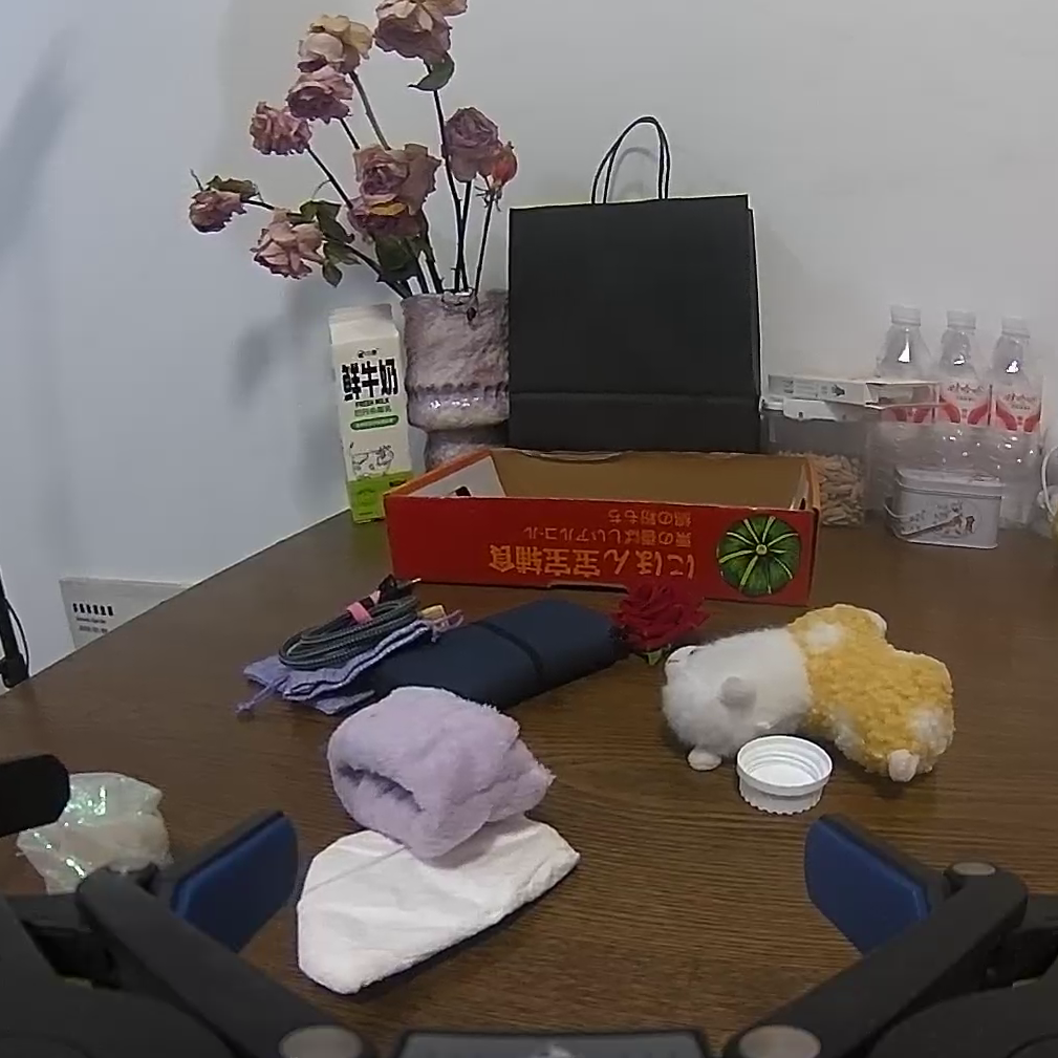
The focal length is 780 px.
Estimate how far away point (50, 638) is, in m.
1.35
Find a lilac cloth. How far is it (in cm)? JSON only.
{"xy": [426, 765], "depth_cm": 26.4}
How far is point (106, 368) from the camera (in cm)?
106.8
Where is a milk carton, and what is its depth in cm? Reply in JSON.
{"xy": [362, 335], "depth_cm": 76.2}
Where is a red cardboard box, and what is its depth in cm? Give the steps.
Position in the image: (525, 519)
Opposite edges: (384, 504), (817, 532)
Size in pixels = √((817 - 384)² + (532 - 504)²) = 434 px
Actual size ≈ 32.2 cm
Depth = focal length × actual size / size in pixels = 780 × 32.2 / 434 = 57.9 cm
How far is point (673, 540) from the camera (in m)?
0.54
